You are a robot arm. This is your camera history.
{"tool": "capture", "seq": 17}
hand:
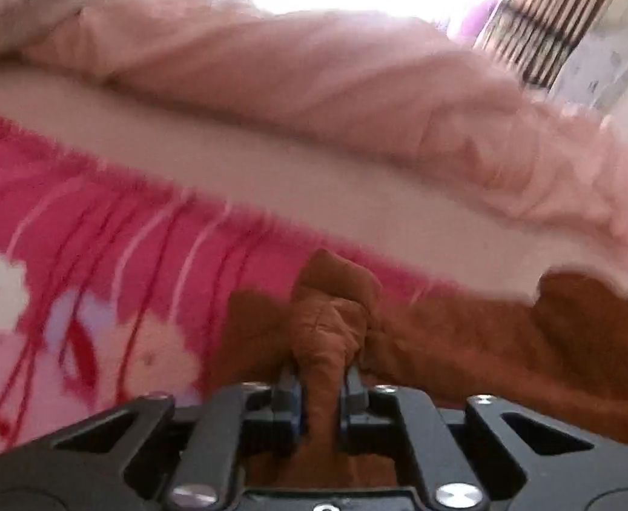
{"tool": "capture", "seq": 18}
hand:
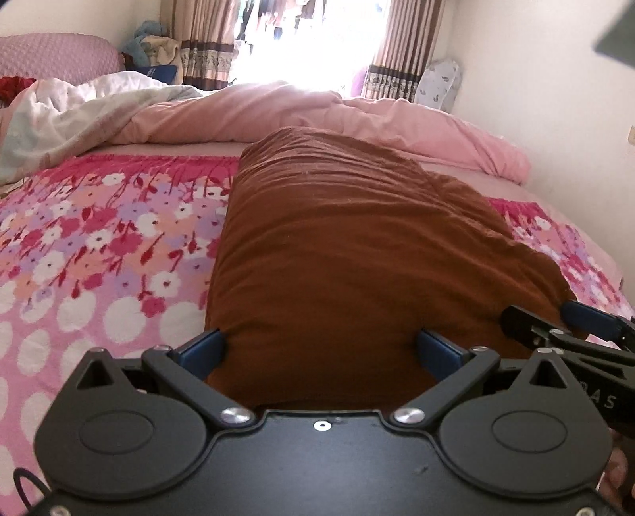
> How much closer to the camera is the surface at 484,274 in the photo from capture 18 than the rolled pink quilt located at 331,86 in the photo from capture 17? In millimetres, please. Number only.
291
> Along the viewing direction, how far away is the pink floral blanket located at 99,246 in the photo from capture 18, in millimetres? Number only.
265
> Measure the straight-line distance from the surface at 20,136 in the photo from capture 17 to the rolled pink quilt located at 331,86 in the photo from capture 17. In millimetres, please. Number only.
305
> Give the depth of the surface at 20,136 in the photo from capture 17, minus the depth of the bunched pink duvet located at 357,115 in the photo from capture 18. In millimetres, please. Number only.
-479
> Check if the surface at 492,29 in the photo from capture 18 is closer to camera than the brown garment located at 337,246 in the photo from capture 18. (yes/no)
No
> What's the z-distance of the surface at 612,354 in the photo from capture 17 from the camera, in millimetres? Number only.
277
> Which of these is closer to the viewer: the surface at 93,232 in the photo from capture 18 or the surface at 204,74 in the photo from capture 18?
surface at 93,232 in the photo from capture 18
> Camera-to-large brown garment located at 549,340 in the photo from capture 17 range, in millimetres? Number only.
285
